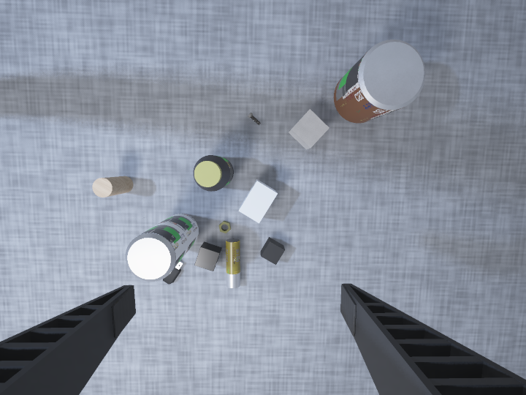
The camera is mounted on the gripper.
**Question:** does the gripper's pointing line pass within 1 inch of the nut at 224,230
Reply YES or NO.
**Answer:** NO.

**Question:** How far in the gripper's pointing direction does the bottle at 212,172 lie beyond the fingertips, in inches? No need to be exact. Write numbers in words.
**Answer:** Eight inches.

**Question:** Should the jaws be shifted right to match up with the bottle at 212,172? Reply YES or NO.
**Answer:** NO.

